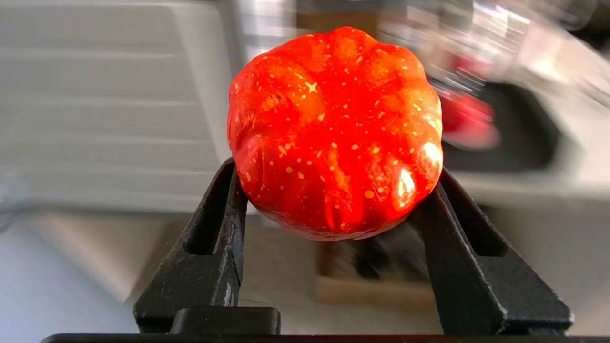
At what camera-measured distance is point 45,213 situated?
495mm

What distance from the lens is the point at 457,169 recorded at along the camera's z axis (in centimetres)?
49.5

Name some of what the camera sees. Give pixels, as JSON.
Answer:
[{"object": "pumpkin", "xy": [333, 133]}]

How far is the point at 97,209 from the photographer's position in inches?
19.19

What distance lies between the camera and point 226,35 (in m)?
0.321
